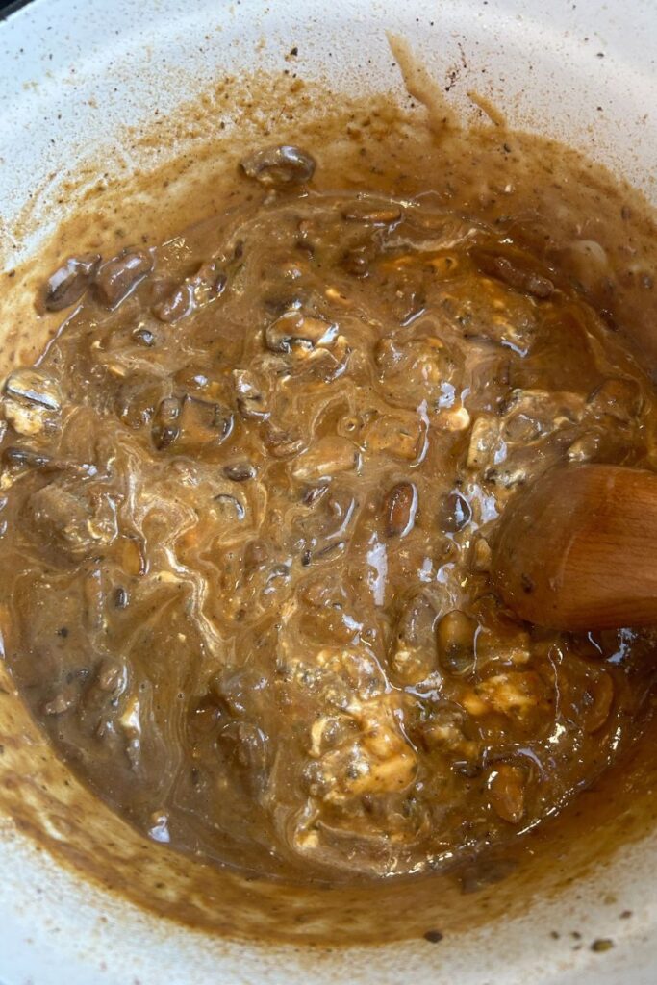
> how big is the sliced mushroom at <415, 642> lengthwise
Around 27 mm long.
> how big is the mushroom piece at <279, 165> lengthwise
Around 24 mm long.
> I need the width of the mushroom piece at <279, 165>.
Close to 13 mm.
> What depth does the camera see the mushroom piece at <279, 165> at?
Approximately 405 mm.
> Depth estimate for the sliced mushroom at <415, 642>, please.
It's about 371 mm away.
